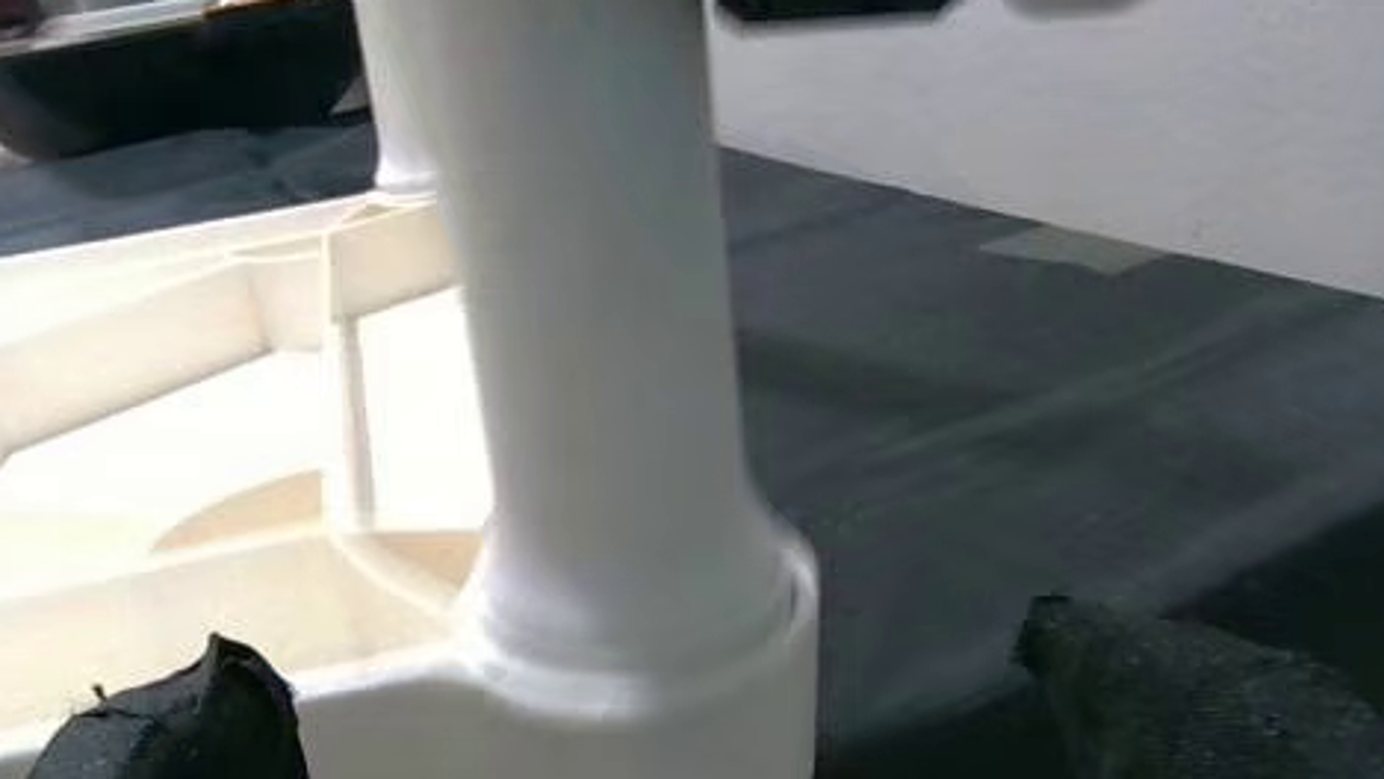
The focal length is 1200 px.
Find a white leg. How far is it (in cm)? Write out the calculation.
Position in the image: (600, 452)
Edge pixels: (461, 267), (721, 234)
Size in the image = sqrt((721 - 461)^2 + (267 - 234)^2) = 262 px
Actual size ≈ 3.3 cm
Distance from the camera = focal length * actual size / size in the image = 1200 * 3.3 / 262 = 15.1 cm
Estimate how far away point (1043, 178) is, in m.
0.50
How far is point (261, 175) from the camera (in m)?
0.69
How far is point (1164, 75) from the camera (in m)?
0.44
